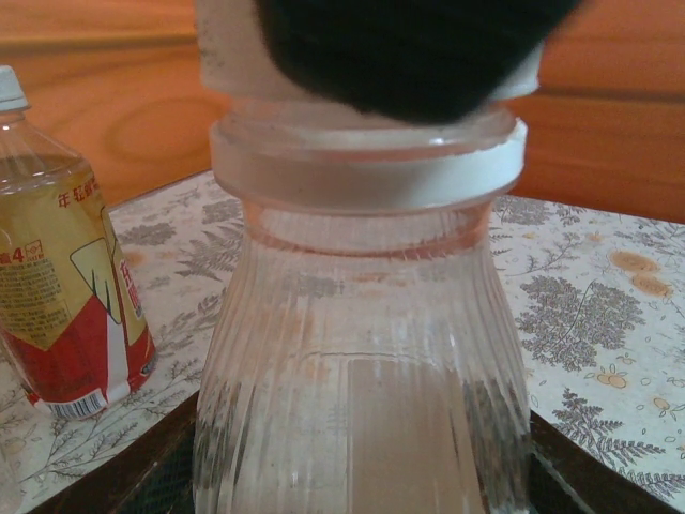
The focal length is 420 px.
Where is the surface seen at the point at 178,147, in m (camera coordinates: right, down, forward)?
(-0.251, -0.165, 0.633)

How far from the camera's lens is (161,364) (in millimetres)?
278

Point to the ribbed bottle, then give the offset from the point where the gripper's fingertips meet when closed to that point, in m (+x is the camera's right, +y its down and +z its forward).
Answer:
[364, 364], offset (0.001, -0.017, -0.035)

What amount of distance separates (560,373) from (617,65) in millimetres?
387

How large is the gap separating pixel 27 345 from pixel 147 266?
189 millimetres

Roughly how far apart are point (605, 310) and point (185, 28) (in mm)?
623

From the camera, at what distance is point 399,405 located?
0.196ft

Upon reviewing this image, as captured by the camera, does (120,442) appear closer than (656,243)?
Yes

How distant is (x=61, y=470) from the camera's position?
21.2cm

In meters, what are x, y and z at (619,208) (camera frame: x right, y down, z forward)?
(0.349, -0.060, 0.524)

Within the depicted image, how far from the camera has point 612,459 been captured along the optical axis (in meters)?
0.215

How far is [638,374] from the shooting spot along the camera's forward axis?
266 mm

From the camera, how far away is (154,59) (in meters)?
0.563

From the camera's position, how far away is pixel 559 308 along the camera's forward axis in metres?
0.327

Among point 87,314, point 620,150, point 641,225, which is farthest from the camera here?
point 620,150

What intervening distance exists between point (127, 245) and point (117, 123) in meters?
0.211

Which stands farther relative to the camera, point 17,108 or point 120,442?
point 120,442

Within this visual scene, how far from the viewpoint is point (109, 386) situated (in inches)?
9.36
